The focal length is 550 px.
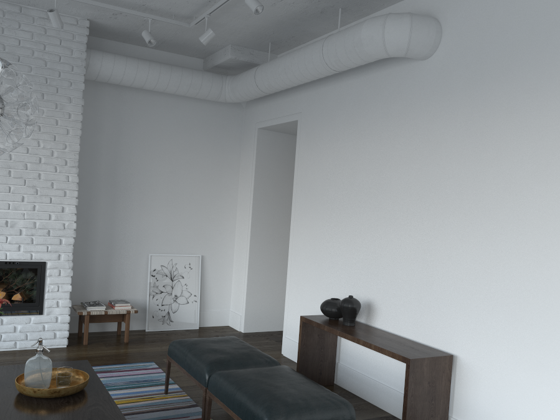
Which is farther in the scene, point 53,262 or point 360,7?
point 53,262

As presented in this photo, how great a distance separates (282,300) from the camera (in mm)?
6826

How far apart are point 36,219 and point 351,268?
3000 millimetres

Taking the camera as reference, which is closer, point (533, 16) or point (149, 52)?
point (533, 16)

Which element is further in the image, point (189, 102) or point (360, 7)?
point (189, 102)

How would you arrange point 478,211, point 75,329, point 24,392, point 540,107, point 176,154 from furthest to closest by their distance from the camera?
1. point 176,154
2. point 75,329
3. point 478,211
4. point 540,107
5. point 24,392

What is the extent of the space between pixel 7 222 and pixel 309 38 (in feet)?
11.1

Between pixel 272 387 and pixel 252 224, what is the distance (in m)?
3.53

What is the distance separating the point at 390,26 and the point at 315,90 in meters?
1.58

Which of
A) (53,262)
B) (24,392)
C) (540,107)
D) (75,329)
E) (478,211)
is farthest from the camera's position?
(75,329)

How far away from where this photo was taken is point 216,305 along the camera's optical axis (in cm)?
683

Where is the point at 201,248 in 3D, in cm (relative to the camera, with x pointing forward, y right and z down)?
(672, -95, 47)

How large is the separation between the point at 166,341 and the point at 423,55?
3.89 metres

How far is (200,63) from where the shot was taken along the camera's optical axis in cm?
663

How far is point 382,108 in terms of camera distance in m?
4.54

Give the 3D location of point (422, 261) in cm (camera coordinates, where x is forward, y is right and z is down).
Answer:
(402, 104, 38)

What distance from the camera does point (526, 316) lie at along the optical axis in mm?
3237

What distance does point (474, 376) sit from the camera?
354 centimetres

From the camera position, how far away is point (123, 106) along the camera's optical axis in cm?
622

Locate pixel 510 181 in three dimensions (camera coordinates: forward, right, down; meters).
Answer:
(3.40, 1.42, -0.18)

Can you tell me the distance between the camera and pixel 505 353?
3.35m

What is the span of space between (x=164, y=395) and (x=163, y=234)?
255cm

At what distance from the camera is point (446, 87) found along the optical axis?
154 inches
